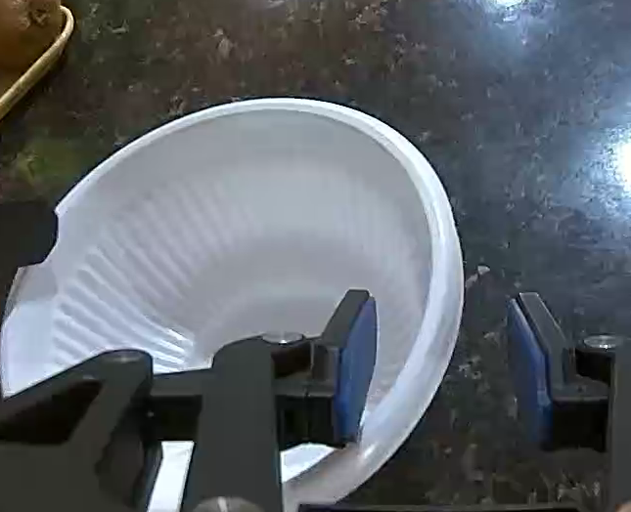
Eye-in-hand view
Say the depth of point (x=266, y=273).
Depth: 23.5 cm.

Tell me which of point (x=411, y=282) and point (x=66, y=121) sits nearer to the lens.
Point (x=411, y=282) is nearer the lens.

How big is the depth gap between point (x=555, y=36) and point (x=85, y=236)?
6.9 cm behind.

For the log: distance between point (x=66, y=121) and point (x=411, y=282)?
The distance is about 24.1 cm.

Tell me how far into the scene point (x=438, y=406) sits, measured from the camera.
Depth: 21.5 cm.

Determine whether point (x=199, y=325) is positioned at a distance of less than 40 cm from the camera.
Yes.

Q: distance between point (x=266, y=273) and point (x=438, y=406)?
I get 6.8 cm.

How far is point (x=85, y=236) away from point (x=199, y=325)?
It comes to 4.9 cm.

